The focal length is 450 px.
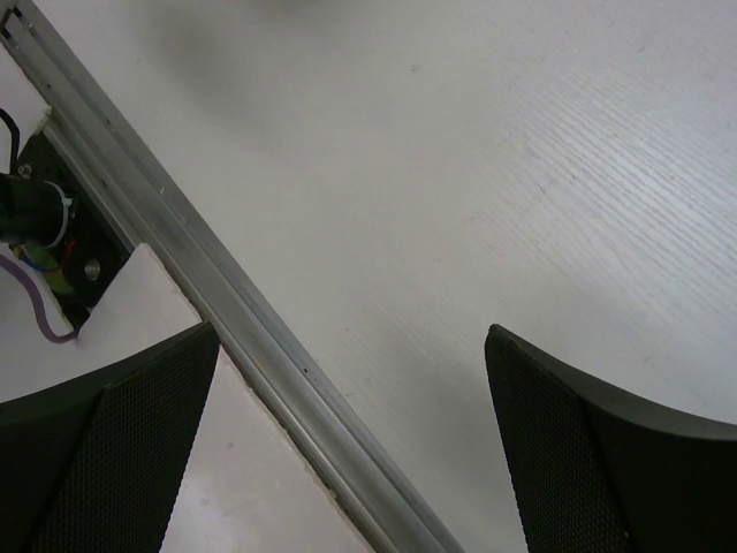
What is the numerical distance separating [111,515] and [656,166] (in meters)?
0.296

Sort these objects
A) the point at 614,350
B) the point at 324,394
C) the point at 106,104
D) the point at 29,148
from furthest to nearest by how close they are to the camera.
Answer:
the point at 29,148 > the point at 106,104 > the point at 324,394 > the point at 614,350

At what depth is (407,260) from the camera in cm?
31.3

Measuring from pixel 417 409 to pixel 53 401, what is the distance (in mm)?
249

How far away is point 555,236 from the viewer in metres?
0.276

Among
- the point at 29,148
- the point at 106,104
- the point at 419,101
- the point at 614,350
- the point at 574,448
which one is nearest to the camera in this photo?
the point at 574,448

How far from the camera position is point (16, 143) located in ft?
1.601

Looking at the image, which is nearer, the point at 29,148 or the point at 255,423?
the point at 255,423

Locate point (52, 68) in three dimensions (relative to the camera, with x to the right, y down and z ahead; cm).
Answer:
(-35.7, -24.2, 50.2)

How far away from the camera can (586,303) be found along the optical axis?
0.268 meters

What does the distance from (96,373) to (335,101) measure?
0.951 ft

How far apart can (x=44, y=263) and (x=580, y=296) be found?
487 mm

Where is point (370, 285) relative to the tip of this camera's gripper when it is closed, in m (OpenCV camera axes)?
(0.007, -0.015, 0.174)

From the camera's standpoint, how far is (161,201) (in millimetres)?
410

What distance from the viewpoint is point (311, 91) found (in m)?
0.349

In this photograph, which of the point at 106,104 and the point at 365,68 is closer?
the point at 365,68

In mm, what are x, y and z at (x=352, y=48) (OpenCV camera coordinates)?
(-12, -176, 337)

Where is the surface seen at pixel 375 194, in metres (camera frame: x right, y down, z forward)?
(0.005, -0.064, 0.324)

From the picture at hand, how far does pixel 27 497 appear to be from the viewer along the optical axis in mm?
68

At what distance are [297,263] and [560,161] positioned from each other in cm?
19.6

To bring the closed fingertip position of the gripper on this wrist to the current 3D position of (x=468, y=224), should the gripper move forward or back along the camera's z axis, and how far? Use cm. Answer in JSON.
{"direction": "forward", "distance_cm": 14.8}

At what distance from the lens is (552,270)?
27.6 cm

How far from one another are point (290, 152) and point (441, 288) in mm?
161

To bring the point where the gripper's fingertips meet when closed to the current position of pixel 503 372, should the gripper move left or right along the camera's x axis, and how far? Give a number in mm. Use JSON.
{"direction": "right", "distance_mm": 45}

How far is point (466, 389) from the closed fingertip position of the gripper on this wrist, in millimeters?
169

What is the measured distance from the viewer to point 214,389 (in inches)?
14.57

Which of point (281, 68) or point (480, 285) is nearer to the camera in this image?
point (480, 285)
